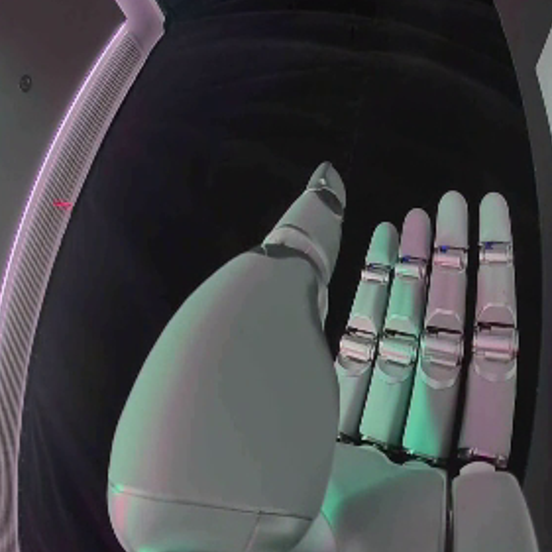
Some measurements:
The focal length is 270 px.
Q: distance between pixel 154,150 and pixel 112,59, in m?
approximately 0.812m
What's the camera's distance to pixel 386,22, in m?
approximately 0.735m
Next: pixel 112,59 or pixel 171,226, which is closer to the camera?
pixel 171,226
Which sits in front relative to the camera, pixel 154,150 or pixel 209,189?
pixel 209,189
